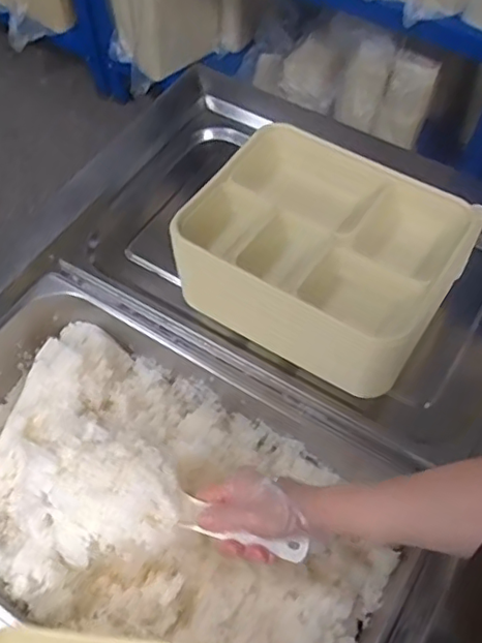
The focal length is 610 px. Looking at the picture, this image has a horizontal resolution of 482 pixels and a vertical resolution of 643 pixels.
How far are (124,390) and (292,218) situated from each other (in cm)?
27.9

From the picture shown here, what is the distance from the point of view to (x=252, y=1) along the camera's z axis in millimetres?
1570

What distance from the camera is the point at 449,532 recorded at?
0.45 metres

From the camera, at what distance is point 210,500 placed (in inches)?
21.26

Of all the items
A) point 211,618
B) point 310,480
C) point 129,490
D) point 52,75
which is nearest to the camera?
point 129,490

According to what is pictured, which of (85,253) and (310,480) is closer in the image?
(310,480)

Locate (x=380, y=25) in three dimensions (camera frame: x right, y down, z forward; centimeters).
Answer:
(28.3, -59.7, 128.8)

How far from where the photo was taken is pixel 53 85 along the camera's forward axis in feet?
6.75

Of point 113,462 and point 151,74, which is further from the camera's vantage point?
point 151,74

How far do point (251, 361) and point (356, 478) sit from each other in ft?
0.54

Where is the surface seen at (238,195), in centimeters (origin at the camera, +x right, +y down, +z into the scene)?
(-0.2, -12.4, 62.5)

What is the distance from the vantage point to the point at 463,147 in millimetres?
1503

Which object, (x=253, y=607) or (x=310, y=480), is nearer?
(x=253, y=607)

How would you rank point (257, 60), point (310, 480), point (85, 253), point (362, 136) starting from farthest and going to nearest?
point (257, 60)
point (362, 136)
point (85, 253)
point (310, 480)

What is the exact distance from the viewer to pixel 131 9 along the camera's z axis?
162.5 centimetres

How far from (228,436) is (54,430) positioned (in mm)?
189

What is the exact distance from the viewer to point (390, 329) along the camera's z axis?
0.53 meters

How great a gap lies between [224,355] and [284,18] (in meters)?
1.29

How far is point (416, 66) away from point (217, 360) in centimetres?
92.9

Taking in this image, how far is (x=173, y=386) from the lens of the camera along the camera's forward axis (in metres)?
0.73

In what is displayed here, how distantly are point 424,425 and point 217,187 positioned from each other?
0.32m

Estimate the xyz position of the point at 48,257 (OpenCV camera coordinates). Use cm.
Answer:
(-23.6, -7.5, 76.1)

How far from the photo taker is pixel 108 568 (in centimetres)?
61.9
